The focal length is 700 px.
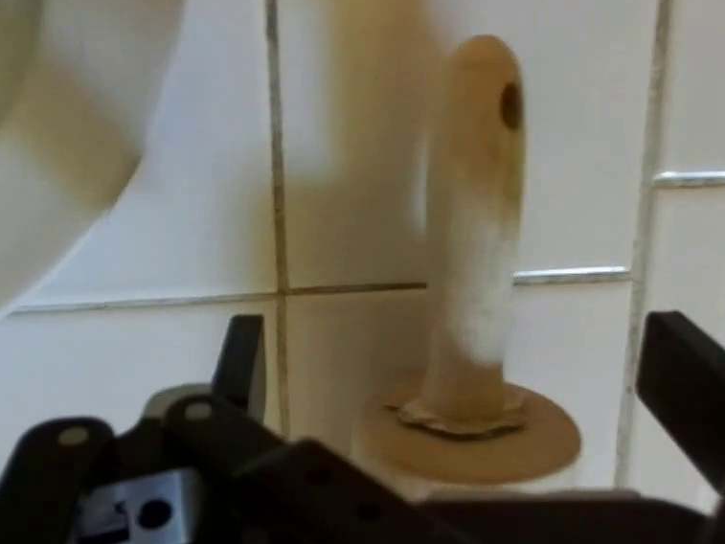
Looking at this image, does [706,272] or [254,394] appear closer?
[254,394]

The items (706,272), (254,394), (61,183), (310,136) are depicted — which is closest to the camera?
(254,394)

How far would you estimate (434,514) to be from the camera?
0.305ft

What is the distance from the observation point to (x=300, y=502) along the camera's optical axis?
0.087 meters

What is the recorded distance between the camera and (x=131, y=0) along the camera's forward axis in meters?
0.155

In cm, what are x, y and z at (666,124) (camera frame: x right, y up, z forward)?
(8.3, 4.1, 19.7)

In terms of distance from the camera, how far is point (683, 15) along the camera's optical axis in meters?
0.190

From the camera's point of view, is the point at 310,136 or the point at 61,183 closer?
the point at 61,183

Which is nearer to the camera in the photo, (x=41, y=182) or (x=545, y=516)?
(x=545, y=516)

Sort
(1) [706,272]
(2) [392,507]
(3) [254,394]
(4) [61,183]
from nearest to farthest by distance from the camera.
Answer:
(2) [392,507] < (3) [254,394] < (4) [61,183] < (1) [706,272]

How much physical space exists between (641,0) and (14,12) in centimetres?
15.8

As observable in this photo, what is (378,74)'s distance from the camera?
185mm

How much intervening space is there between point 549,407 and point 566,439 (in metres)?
0.011

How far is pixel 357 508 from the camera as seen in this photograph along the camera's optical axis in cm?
8.7

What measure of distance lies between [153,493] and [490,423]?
0.095 meters

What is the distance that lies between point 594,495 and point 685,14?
0.144 meters

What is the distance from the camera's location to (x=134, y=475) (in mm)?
109

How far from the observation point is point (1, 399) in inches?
7.78

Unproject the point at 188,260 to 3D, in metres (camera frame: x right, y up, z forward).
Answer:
(-0.049, 0.003, 0.193)

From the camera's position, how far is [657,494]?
22.8cm

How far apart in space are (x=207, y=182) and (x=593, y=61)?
0.109 meters

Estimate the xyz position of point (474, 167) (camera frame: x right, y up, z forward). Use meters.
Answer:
(0.025, 0.023, 0.157)
